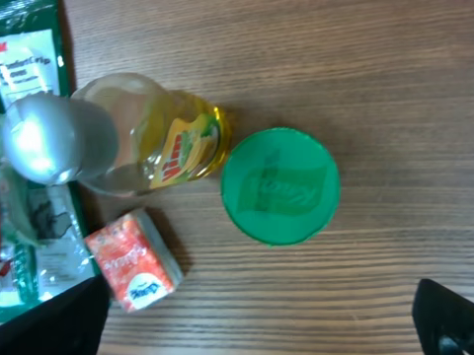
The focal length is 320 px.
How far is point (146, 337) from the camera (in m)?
0.295
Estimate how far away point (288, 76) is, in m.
0.249
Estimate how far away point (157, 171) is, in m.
0.161
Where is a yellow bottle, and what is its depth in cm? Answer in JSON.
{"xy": [172, 126], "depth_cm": 16.0}
